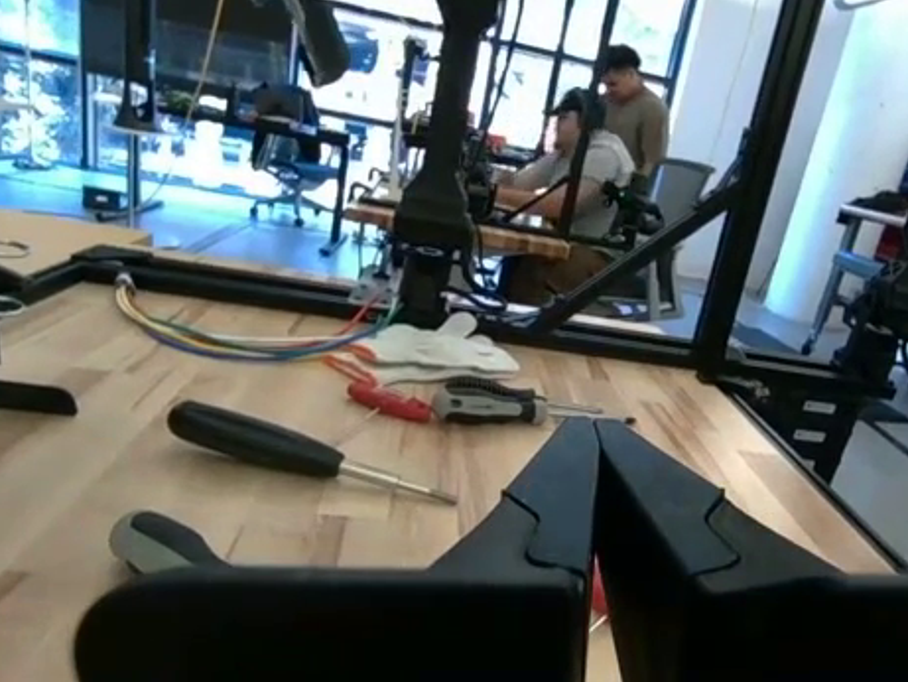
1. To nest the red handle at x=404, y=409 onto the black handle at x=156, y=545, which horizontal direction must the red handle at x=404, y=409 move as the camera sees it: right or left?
left
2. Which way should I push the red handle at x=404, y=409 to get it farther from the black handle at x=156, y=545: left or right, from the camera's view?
right
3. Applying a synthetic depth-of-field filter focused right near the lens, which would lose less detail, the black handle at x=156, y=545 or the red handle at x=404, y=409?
the black handle
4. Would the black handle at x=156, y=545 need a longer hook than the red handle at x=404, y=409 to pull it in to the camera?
no
